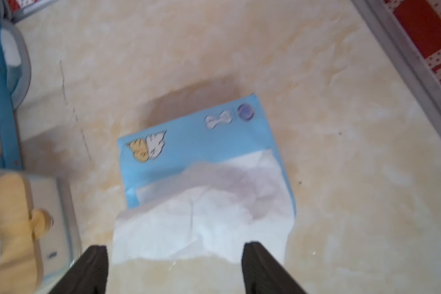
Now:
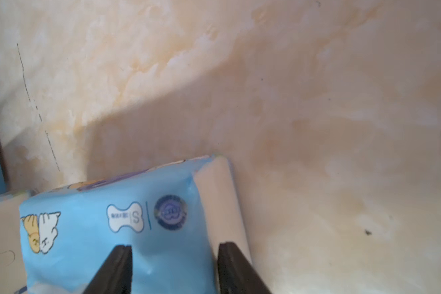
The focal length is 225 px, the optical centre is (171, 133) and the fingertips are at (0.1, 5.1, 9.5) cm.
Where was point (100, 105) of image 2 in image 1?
[139, 113]
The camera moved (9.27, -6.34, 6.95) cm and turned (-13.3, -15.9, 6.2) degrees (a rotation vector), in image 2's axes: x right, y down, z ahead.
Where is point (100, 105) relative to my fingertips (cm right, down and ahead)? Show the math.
In image 1: (139, 113)
Lens distortion: small
Without the rotation = (139, 113) rotated by (13.3, 15.9, -6.2) degrees = (197, 58)
Parallax in x = 197 - 100 = 97 px
Pixels from centre = 197 - 171 = 26 px
Depth = (focal length * move right - pixels from centre * move ahead) / parallax = (225 * 9.27 - 26 * 6.95) / 97 = (2085.75 - 180.7) / 97 = 1905.05 / 97 = 19.6 cm
Right of the camera ~ -6.3 cm
Down from the camera ~ -2.3 cm
Offset = (right, down, depth) - fingertips = (-6.3, -2.3, 19.6) - (0.1, 5.1, 9.5) = (-6.4, -7.4, 10.1) cm
Is that point where the fingertips would close? no
